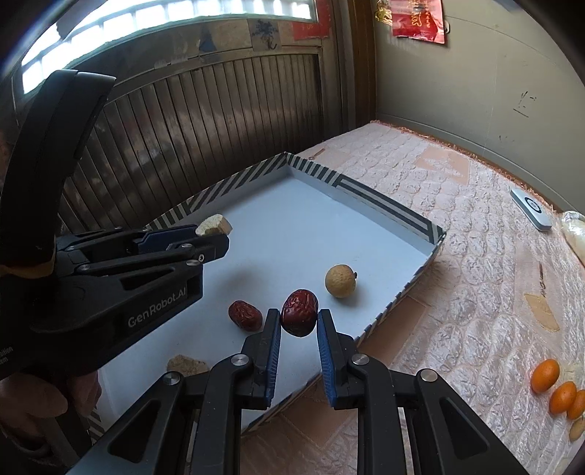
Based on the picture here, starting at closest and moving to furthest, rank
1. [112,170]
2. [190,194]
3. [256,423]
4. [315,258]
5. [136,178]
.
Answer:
[256,423]
[315,258]
[112,170]
[136,178]
[190,194]

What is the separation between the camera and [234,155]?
40.3cm

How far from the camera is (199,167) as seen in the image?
14.20 inches

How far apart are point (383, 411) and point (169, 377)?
0.072 m

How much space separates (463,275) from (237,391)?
21.0 centimetres

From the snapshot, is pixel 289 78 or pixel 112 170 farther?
pixel 289 78

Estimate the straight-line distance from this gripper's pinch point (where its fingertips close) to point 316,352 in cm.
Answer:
3.5

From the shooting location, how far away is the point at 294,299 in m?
0.121

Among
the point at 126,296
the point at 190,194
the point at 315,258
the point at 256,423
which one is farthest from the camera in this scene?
the point at 190,194

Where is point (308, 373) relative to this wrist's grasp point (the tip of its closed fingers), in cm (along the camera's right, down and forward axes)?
(0.9, 4.0, 0.7)

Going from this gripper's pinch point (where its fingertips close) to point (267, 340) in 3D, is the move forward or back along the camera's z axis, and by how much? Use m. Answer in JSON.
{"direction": "back", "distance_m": 0.039}

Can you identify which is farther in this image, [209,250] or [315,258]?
[315,258]

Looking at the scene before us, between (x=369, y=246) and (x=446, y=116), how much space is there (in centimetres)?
60.3

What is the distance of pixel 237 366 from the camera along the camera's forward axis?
73mm

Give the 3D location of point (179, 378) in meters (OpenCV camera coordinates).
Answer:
(-0.041, 0.042, 0.065)

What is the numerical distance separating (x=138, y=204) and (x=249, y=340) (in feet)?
1.116

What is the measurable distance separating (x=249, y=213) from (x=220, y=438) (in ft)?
0.772

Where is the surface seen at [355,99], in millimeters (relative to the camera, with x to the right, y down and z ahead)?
(181, -472, 524)

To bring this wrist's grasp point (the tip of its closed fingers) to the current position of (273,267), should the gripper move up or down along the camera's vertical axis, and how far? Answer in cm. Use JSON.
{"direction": "up", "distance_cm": 3.0}

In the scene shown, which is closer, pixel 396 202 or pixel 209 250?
pixel 209 250

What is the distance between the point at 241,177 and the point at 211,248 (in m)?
0.146

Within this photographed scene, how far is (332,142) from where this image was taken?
385 mm

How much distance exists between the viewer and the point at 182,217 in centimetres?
23.5

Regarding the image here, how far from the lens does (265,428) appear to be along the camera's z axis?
0.115m

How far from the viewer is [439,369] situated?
0.123 m

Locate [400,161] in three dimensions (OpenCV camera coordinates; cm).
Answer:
(17.8, -16.4, 31.9)

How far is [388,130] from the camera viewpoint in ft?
1.390
